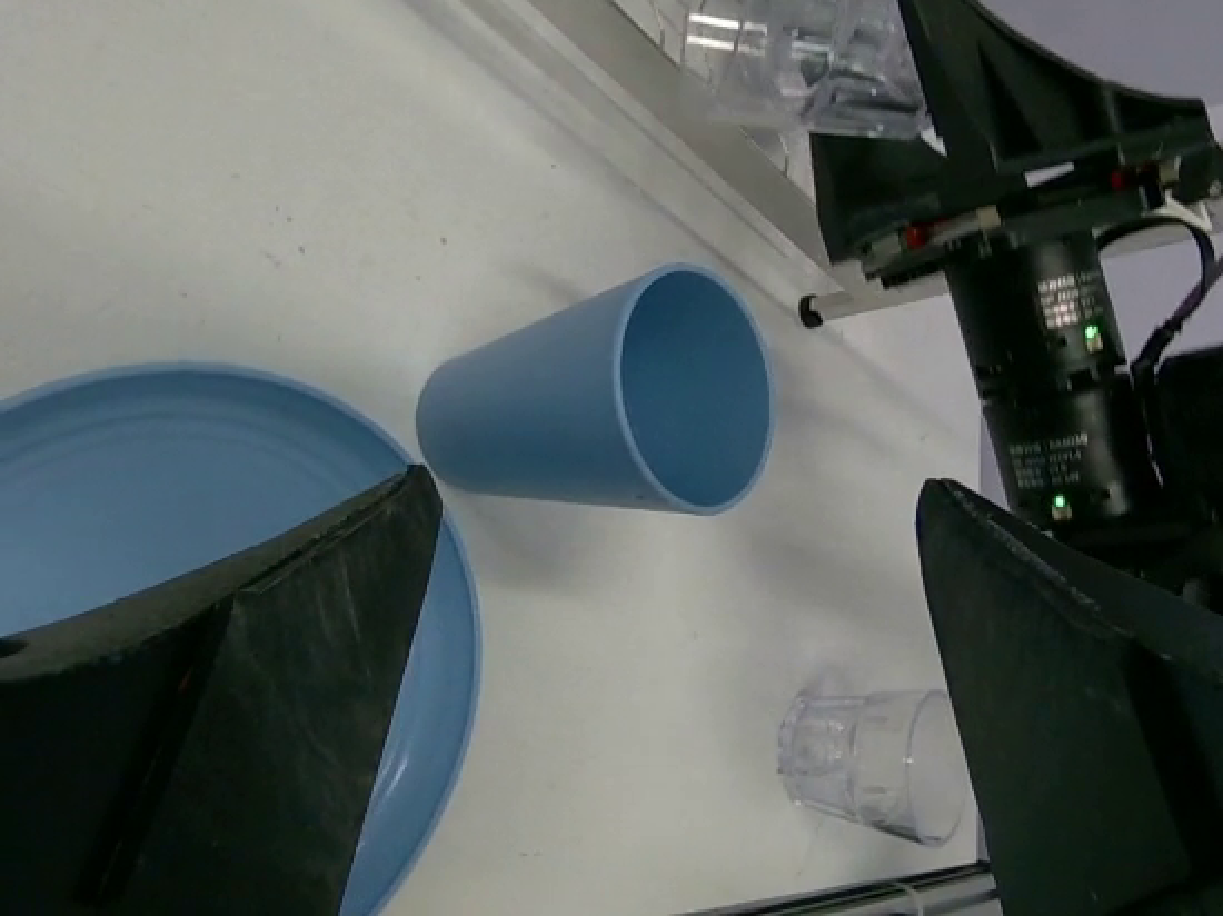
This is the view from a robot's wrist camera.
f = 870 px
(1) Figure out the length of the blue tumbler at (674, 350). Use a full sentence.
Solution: In real life, the blue tumbler at (674, 350) is about 0.135 m long.
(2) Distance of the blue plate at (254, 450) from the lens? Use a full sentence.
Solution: From where the picture was taken, the blue plate at (254, 450) is about 0.297 m away.
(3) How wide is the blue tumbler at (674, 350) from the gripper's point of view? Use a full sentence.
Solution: Measured across, the blue tumbler at (674, 350) comes to 0.075 m.
